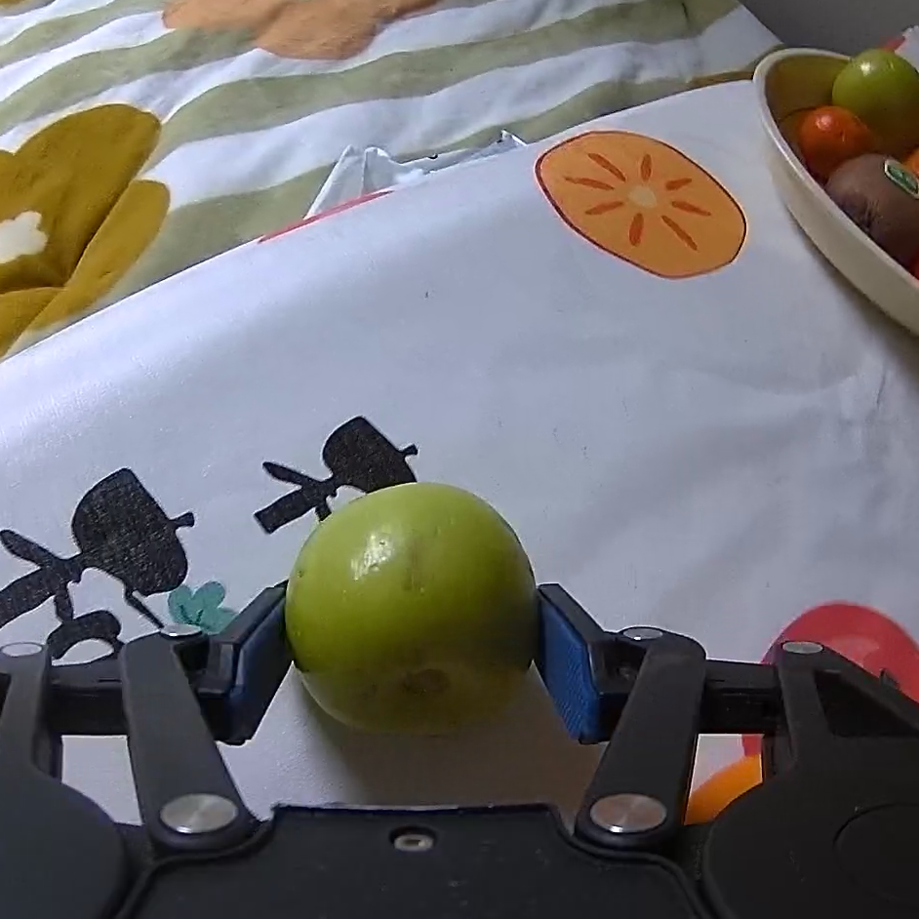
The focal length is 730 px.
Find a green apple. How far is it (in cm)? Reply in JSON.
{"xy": [413, 623], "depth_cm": 11.8}
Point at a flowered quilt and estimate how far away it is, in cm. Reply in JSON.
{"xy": [22, 130], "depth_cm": 50.8}
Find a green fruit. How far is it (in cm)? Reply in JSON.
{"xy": [878, 86], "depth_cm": 26.1}
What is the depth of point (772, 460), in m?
0.202
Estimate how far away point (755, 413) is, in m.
0.211
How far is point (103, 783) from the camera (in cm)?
13.9
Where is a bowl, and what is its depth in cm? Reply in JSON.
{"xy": [792, 82], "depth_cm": 27.9}
